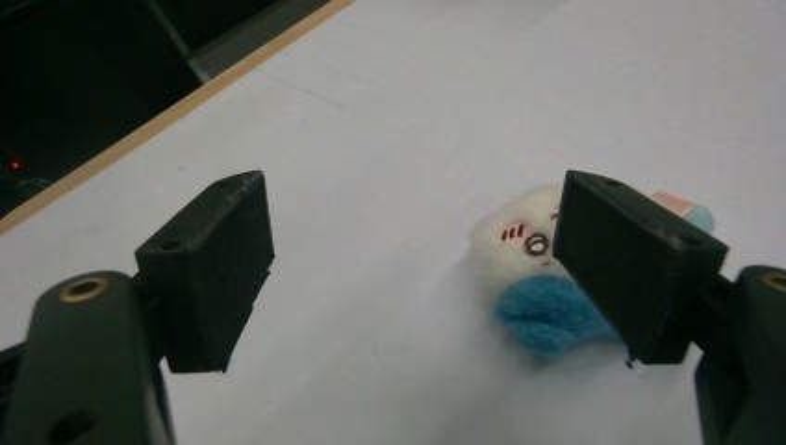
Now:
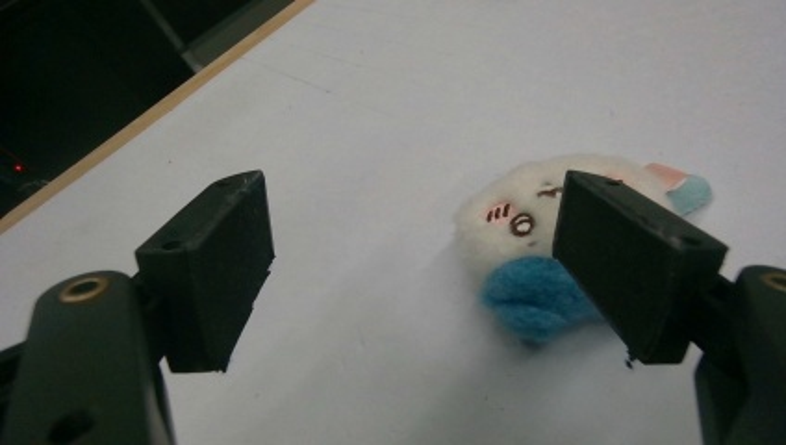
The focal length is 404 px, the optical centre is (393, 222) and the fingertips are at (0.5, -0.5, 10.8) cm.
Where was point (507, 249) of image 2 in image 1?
[521, 267]
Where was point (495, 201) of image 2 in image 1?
[510, 221]
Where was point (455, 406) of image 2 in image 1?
[465, 418]
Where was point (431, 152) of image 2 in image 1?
[443, 171]
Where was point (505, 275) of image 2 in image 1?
[518, 292]
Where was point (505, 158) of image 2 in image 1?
[516, 180]
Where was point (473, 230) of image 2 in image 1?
[488, 248]
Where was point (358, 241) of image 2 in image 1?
[369, 253]
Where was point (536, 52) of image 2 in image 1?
[546, 79]
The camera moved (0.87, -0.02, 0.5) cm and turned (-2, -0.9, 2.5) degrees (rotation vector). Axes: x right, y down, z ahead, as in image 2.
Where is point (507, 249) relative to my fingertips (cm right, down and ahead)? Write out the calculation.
Same point in image 1: (521, 267)
Lens distortion: small
Corrected for the turn = (521, 267) rotated by (2, 0.9, -2.5) degrees = (529, 247)
Disparity in x = 529 - 507 = 22 px
Pixels from centre = 529 - 393 = 136 px
Depth = (focal length * move right - pixels from centre * move ahead) / disparity = (404 * 0.87 - 136 * 0.5) / 22 = (351.48 - 68) / 22 = 283.48 / 22 = 12.9 cm
Right of the camera = (x - centre x) * depth / focal length = (507 - 393) * 12.9 / 404 = 3.6 cm
Down from the camera = (y - centre y) * depth / focal length = (249 - 222) * 12.9 / 404 = 0.9 cm
Offset = (right, down, depth) - fingertips = (3.6, 0.9, 12.9) - (0.5, -0.5, 10.8) = (3.1, 1.4, 2.1) cm
Would closing now pinch that exact spot? no
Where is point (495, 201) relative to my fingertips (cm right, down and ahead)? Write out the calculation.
Same point in image 1: (510, 221)
Lens distortion: small
Corrected for the turn = (510, 221) rotated by (2, 0.9, -2.5) degrees = (517, 202)
Disparity in x = 517 - 495 = 22 px
Pixels from centre = 517 - 393 = 124 px
Depth = (focal length * move right - pixels from centre * move ahead) / disparity = (404 * 0.87 - 124 * 0.5) / 22 = (351.48 - 62) / 22 = 289.48 / 22 = 13.2 cm
Right of the camera = (x - centre x) * depth / focal length = (495 - 393) * 13.2 / 404 = 3.3 cm
Down from the camera = (y - centre y) * depth / focal length = (201 - 222) * 13.2 / 404 = -0.7 cm
Offset = (right, down, depth) - fingertips = (3.3, -0.7, 13.2) - (0.5, -0.5, 10.8) = (2.8, -0.2, 2.4) cm
Would closing now pinch that exact spot? no
